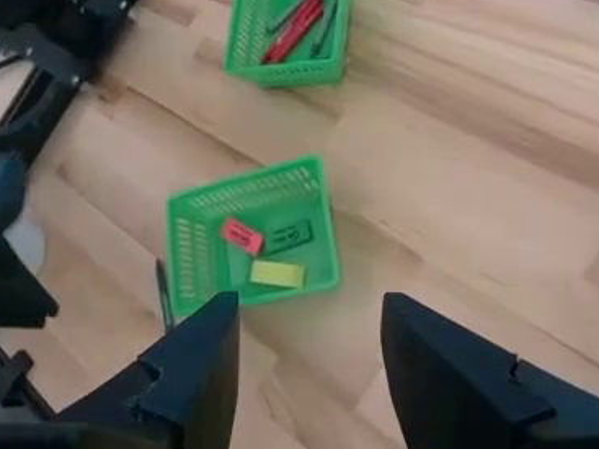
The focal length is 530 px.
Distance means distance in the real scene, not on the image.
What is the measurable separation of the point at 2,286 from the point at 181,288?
167 millimetres

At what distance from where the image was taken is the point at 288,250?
1.612 ft

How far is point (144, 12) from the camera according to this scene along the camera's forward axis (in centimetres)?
64.0

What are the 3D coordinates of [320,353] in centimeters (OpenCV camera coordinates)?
(1.7, 11.1, 45.8)

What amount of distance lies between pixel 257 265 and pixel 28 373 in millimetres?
299

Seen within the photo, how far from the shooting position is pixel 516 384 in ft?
0.228

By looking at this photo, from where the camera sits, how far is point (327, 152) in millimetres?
504

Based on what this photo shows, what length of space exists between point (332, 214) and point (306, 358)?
127 mm

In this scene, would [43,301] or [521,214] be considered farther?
[521,214]

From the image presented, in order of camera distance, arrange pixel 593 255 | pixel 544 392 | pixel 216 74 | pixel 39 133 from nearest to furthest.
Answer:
pixel 544 392
pixel 593 255
pixel 216 74
pixel 39 133

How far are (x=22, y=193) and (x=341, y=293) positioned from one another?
27.0cm

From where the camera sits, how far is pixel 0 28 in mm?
556

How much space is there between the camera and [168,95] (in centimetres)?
59.3

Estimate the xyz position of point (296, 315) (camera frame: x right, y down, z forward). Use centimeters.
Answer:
(-0.4, 8.2, 47.5)

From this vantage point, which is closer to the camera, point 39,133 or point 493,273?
point 493,273

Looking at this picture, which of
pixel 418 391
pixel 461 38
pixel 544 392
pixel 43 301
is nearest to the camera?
pixel 544 392

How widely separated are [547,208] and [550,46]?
0.463ft

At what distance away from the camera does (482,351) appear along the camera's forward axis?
0.260 feet

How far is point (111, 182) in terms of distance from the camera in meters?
0.591

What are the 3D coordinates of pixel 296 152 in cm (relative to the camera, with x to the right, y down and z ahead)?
(-0.4, -7.0, 51.7)

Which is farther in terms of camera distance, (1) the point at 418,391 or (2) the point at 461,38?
(2) the point at 461,38

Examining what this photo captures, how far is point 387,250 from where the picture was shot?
461mm

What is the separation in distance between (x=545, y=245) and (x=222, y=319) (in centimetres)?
38.6
